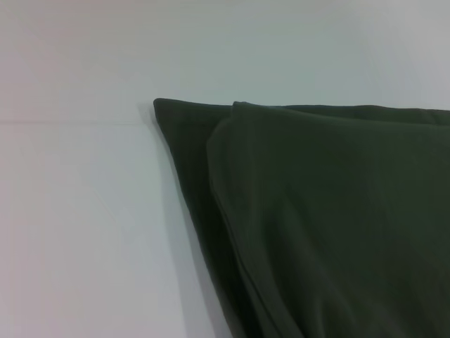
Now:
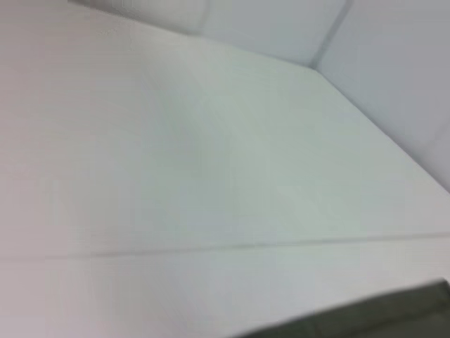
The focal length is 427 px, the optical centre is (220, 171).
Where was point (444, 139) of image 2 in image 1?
out of view
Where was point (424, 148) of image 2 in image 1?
out of view
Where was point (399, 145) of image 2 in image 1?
out of view
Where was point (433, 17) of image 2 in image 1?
out of view
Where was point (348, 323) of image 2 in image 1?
out of view
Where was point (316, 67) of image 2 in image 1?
out of view
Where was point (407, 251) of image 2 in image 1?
out of view
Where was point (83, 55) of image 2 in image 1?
out of view
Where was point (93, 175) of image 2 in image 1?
[234, 51]
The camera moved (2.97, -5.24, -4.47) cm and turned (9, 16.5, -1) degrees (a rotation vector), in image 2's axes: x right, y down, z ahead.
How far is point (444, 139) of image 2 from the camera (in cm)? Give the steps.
In image 1: out of view, so can't triangulate
Estimated depth ≈ 88.7 cm
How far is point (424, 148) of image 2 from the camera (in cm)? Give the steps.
In image 1: out of view, so can't triangulate
Estimated depth ≈ 91.9 cm
